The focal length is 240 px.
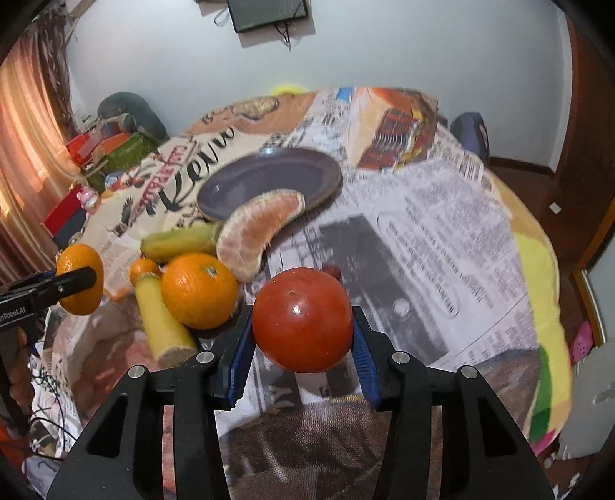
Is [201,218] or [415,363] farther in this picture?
[201,218]

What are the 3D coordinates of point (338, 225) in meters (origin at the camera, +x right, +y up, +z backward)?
(0.040, 0.030, -0.243)

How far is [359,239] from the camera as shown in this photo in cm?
22.7

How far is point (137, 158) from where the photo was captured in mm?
1207

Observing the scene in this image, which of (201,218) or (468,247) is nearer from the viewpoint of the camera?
(468,247)

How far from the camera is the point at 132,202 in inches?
14.14

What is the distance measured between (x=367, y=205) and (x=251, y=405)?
226mm

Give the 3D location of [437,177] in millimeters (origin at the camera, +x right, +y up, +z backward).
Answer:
(183, 103, -266)

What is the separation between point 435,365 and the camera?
0.135 m

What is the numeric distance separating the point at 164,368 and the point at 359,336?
141 mm

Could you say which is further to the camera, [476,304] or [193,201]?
[193,201]

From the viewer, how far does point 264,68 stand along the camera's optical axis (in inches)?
40.15

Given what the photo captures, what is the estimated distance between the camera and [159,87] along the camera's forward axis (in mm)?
1072

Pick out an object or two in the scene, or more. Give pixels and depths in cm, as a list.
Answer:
- tomato (303,319): 8.8 cm
- purple plate (269,177): 33.1 cm
- peeled citrus wedge (261,230): 21.5 cm
- small mandarin (143,269): 21.1 cm

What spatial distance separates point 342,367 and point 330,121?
0.452m

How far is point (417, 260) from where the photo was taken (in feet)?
0.637

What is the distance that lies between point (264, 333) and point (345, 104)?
53.8 cm

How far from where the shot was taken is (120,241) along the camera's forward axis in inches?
11.47
